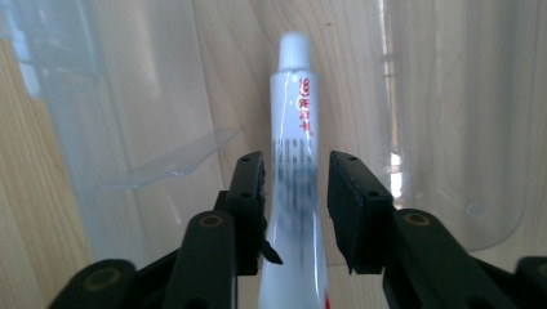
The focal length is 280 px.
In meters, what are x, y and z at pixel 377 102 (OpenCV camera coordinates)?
(0.057, -0.029, 0.153)

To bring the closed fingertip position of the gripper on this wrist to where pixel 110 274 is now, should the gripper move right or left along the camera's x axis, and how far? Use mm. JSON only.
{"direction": "left", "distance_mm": 42}

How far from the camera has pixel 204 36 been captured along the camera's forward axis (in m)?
0.149

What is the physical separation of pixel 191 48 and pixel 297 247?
11.9cm

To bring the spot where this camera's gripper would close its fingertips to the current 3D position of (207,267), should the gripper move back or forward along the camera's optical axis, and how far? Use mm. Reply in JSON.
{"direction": "back", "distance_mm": 58}

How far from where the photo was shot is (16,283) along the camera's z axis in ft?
0.608

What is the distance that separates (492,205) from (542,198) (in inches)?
1.10

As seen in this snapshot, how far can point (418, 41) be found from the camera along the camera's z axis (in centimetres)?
14.6

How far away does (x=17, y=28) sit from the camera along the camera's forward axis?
15.1 centimetres

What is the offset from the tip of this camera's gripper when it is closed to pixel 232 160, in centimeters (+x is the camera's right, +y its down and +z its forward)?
(-3.2, -0.3, 5.1)

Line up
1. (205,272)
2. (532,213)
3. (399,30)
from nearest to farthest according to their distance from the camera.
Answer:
(205,272) → (399,30) → (532,213)

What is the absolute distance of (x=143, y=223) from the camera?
174mm

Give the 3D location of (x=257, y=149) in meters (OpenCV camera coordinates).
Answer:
(-0.009, -0.003, 0.162)

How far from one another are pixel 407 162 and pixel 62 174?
0.204 m

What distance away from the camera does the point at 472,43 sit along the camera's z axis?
0.476 feet

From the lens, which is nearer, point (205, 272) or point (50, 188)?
point (205, 272)

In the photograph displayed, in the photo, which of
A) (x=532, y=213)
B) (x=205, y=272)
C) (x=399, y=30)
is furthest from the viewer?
(x=532, y=213)

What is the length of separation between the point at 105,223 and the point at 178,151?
68mm

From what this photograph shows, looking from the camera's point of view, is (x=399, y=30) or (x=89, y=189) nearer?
(x=399, y=30)

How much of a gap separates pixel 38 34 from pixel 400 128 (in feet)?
0.672

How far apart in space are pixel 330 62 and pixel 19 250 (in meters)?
0.226

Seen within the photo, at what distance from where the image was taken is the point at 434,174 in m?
0.161

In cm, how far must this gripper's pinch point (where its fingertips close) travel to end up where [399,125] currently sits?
7.8

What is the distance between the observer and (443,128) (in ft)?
0.509

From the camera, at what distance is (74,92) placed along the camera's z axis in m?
0.157

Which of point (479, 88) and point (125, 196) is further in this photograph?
point (125, 196)

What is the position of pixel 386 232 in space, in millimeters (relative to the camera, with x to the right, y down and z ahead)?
(29, 20, 72)
